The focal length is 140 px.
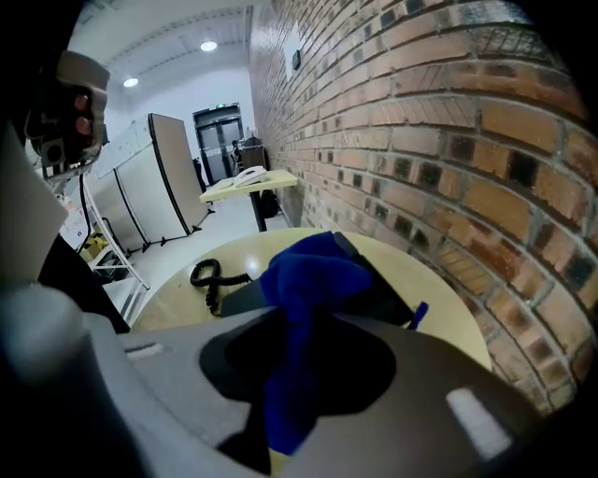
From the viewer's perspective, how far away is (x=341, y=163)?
1.492 feet

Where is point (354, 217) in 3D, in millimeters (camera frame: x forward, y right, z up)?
(472, 190, 71)

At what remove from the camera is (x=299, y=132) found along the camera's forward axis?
0.726 meters

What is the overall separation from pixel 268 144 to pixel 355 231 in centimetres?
215.8

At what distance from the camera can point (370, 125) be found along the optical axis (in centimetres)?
28.2

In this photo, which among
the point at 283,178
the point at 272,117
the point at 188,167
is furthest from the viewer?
the point at 188,167

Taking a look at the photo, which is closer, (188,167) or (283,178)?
(283,178)

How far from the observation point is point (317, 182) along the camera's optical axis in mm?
693

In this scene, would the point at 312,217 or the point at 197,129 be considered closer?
the point at 312,217

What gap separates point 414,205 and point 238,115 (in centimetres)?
558.5

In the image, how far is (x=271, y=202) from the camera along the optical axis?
6.904 ft

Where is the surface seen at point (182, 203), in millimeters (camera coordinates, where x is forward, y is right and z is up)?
(1807, -1845, 539)

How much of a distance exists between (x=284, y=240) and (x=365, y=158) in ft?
1.041

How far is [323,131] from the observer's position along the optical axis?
1.619 ft

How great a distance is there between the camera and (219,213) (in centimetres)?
261.3

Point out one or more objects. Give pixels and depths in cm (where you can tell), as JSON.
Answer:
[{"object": "cloth", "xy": [309, 281], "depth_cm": 10.5}, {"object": "phone", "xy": [378, 298]}, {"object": "cord", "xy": [207, 274]}]

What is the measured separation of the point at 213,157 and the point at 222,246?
545.3cm

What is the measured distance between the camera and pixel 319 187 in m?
0.688
